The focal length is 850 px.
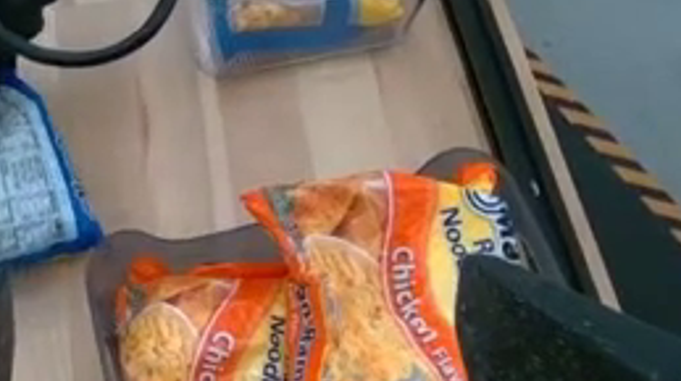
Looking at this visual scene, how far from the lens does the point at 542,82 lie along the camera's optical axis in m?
1.55

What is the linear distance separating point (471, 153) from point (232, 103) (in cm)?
15.9

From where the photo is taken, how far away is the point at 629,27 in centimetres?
162.6

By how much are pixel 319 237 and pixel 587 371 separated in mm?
296

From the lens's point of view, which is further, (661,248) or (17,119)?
(661,248)

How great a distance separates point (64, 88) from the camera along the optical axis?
0.50 metres

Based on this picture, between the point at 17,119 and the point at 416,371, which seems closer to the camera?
the point at 416,371

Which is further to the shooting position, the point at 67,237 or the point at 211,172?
the point at 211,172

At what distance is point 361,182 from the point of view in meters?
0.39

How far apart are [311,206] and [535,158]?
16.1 cm

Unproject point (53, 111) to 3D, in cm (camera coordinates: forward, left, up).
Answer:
(48.7, 17.1, 4.7)

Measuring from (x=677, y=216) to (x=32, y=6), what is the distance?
1.27 metres

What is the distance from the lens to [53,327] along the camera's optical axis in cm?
42.7

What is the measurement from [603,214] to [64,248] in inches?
45.08

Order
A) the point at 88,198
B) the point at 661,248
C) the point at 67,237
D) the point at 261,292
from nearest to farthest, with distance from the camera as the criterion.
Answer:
the point at 261,292 → the point at 67,237 → the point at 88,198 → the point at 661,248

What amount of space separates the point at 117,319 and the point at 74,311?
2.69 inches

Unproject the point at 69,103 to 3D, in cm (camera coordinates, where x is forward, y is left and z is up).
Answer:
(49.1, 16.2, 5.2)

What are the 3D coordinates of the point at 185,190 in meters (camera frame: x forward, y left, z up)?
(0.474, 0.088, 0.000)

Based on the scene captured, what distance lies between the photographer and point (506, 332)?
0.10m

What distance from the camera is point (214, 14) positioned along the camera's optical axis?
463 mm

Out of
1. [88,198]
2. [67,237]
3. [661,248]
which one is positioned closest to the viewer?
[67,237]

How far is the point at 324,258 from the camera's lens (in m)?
0.38

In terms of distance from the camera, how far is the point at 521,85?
51.5 centimetres
